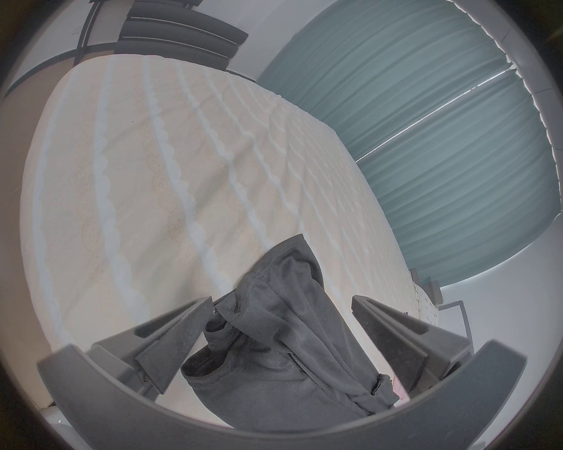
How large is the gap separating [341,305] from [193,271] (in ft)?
0.80

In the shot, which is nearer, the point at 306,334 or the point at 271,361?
the point at 271,361

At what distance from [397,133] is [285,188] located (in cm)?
148.3

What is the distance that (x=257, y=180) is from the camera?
0.23 metres

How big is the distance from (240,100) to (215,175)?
279 mm

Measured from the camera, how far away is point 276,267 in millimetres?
179

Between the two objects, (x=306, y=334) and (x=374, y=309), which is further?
(x=306, y=334)

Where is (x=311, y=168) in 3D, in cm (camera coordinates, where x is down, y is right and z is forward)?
(-14.7, 8.1, 38.0)

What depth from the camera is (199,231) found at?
0.460 ft

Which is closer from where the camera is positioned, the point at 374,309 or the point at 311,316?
the point at 374,309

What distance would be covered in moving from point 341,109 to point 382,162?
2.171 ft

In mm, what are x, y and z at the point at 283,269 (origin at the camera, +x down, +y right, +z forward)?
(55, 4, 182)

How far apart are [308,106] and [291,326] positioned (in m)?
1.89

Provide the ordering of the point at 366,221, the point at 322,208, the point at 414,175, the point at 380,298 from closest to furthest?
the point at 322,208 → the point at 380,298 → the point at 366,221 → the point at 414,175

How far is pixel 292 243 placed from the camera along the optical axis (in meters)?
0.20

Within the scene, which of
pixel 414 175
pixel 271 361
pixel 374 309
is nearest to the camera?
pixel 374 309

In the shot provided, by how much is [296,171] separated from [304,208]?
97 millimetres

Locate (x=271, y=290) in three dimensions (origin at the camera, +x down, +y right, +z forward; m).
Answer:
(0.072, -0.010, 0.160)

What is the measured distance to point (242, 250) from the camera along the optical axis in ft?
0.55

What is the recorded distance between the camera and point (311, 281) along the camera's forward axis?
0.668 feet

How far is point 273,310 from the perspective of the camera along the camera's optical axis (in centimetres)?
14.8

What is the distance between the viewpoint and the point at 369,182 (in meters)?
1.33

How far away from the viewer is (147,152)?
0.411 ft
